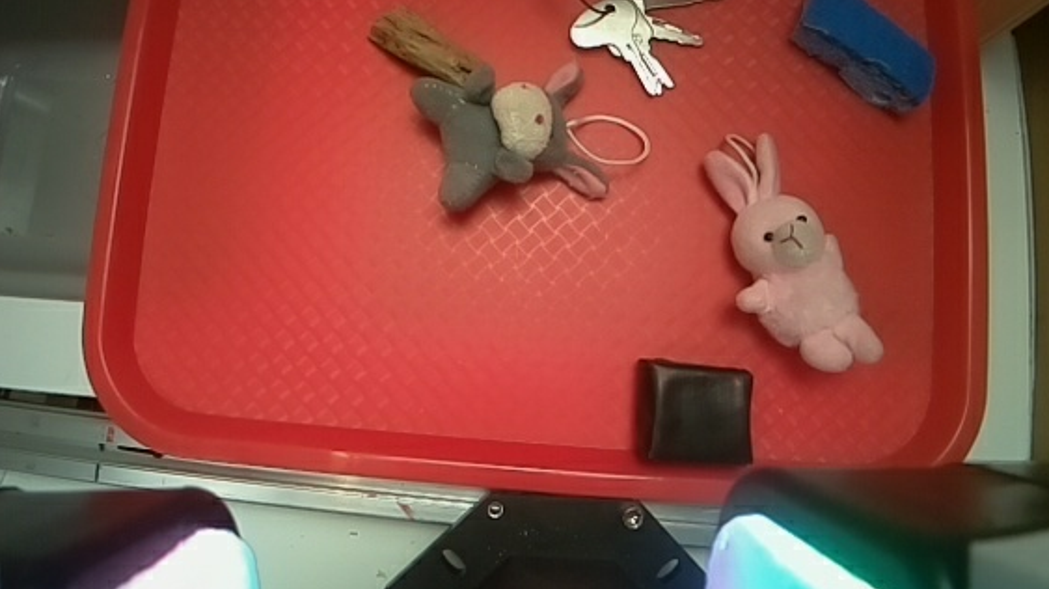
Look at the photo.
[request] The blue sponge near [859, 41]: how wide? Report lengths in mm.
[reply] Around 35 mm across.
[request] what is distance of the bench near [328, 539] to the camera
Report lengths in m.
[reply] About 0.293 m from the camera.
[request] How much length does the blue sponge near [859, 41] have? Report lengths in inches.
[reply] close to 2.9 in
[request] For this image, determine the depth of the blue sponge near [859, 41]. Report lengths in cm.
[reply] The depth is 27.7 cm.
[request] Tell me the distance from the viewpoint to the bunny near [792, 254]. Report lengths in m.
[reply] I'd say 0.262 m.
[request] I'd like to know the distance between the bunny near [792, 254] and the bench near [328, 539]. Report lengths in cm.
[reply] Roughly 24.9 cm.
